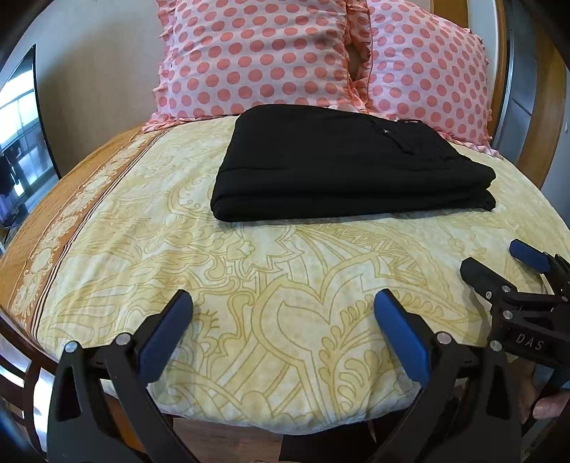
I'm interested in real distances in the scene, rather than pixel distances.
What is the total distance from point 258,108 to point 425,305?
0.31 metres

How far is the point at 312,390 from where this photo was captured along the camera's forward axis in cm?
8.4

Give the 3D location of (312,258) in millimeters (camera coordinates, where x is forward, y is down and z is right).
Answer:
(143, 17, 18)

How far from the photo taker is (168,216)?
0.17 meters

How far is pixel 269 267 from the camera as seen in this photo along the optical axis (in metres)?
0.14

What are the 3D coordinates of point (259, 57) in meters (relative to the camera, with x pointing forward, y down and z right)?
(0.341, -0.359, -0.052)

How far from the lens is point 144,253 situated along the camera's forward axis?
0.14m

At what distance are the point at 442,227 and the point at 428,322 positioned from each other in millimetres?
102

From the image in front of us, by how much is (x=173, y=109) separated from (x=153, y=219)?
386 millimetres

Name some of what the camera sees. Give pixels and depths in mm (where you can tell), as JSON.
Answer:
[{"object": "wooden headboard", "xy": [538, 107]}, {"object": "yellow patterned bed sheet", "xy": [249, 271], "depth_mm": 137}, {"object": "dark screen", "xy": [21, 125]}]

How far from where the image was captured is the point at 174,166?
244 mm

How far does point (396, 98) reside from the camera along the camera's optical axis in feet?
1.24

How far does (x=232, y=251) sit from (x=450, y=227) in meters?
0.20

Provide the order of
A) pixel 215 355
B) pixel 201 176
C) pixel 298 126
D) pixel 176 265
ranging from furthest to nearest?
pixel 298 126 > pixel 201 176 > pixel 176 265 > pixel 215 355

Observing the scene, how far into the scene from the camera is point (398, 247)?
0.15 meters

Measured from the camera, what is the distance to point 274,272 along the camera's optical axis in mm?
135

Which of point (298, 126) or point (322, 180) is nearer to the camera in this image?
point (322, 180)

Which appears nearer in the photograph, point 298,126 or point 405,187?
point 405,187
